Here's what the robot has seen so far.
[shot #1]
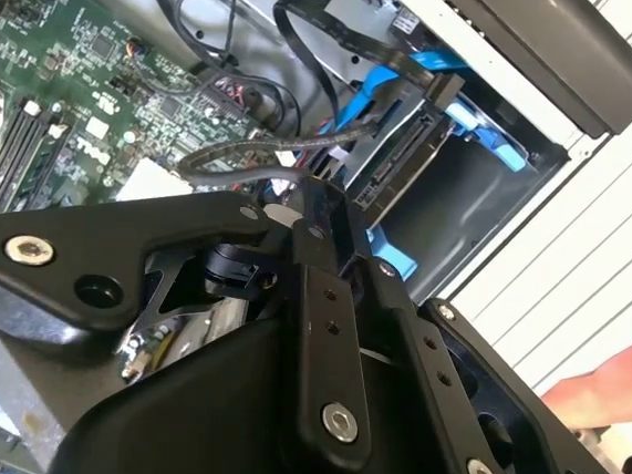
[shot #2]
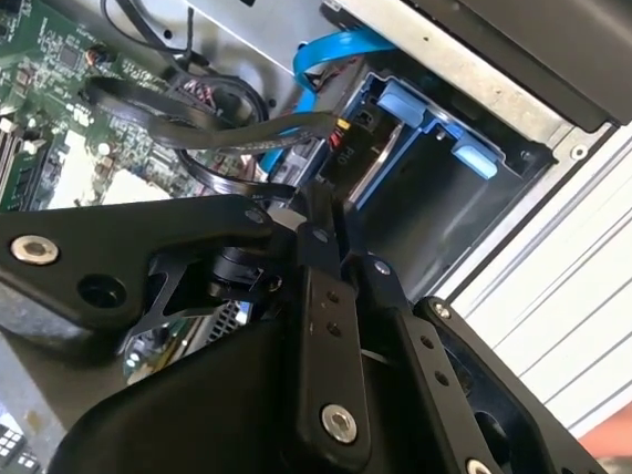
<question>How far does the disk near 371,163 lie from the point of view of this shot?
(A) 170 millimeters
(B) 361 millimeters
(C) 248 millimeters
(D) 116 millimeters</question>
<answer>A</answer>
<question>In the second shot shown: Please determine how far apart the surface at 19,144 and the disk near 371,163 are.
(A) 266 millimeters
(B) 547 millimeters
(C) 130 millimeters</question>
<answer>A</answer>
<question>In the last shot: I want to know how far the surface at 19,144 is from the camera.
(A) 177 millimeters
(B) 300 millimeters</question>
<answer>B</answer>
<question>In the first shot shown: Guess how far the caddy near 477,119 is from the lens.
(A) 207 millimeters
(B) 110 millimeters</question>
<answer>A</answer>
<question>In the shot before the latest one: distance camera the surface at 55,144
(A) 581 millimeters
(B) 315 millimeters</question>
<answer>B</answer>
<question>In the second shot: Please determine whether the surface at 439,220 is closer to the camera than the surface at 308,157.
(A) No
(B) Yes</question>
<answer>A</answer>
